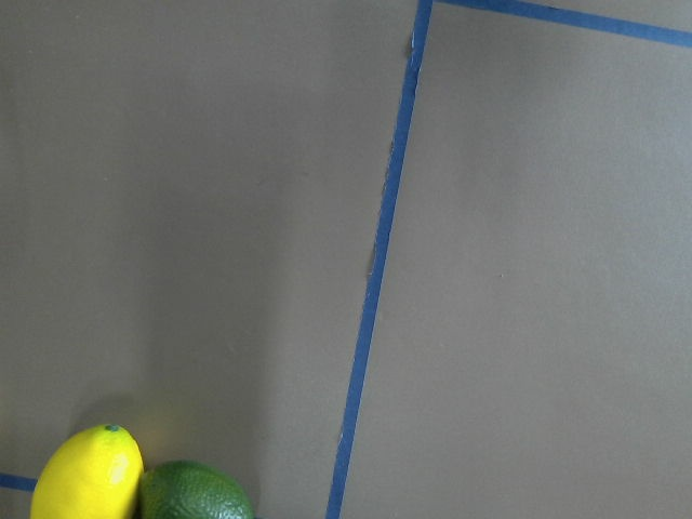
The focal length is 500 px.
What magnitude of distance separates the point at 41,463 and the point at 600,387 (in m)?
0.415

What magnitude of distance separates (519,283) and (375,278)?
4.09 inches

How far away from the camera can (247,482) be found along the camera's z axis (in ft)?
1.210

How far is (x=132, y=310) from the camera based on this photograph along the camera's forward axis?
36.1cm

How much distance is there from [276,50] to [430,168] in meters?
0.137

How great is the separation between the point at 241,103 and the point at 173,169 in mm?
67

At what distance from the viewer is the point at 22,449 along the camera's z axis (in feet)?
1.201

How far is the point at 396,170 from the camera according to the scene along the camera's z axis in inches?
14.03

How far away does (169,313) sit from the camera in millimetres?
361

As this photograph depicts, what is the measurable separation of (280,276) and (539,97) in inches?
8.79

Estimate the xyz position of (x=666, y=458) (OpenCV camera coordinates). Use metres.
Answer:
(0.237, 0.149, 0.369)

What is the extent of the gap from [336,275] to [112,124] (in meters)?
0.191

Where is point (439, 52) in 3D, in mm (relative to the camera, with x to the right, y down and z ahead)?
(65, -145, 352)

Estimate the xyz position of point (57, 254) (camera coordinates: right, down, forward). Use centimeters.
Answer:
(-20.8, -0.2, 35.9)

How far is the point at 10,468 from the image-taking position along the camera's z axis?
0.367 m

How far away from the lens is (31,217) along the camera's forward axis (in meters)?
0.357

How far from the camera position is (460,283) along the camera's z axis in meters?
0.361

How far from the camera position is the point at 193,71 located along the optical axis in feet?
1.156
